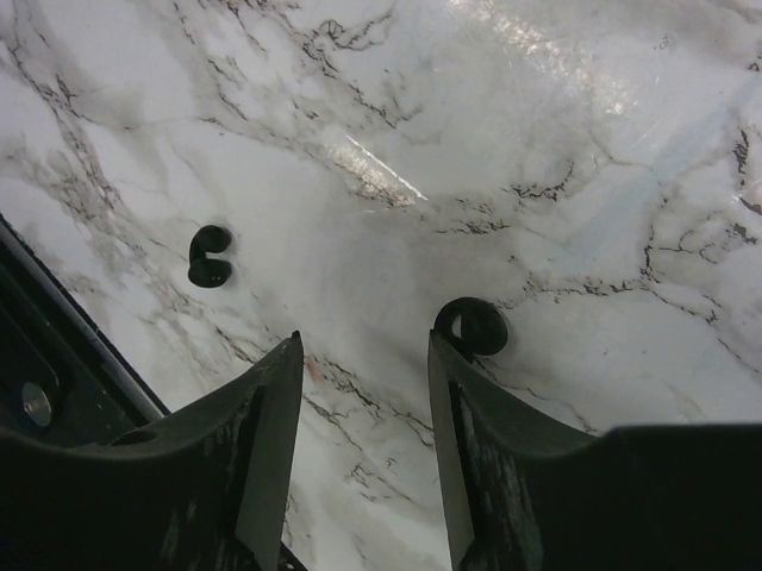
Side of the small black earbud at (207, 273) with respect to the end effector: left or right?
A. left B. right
A
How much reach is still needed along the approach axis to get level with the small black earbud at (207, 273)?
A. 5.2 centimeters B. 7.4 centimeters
A
